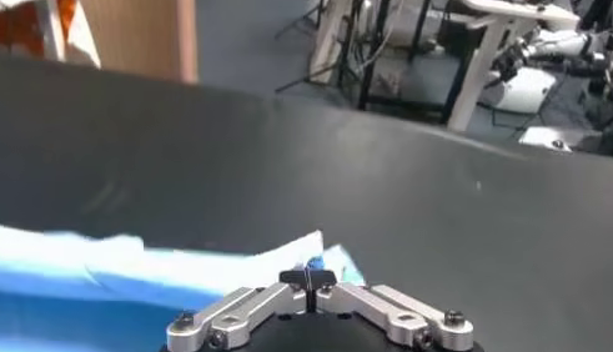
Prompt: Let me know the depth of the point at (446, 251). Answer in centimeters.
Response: 37.3

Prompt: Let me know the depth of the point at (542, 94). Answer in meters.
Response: 2.618

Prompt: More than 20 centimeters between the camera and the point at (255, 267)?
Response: Yes

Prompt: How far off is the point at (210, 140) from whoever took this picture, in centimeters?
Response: 45.8

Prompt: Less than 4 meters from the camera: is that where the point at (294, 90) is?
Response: Yes

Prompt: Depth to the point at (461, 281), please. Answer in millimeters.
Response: 347

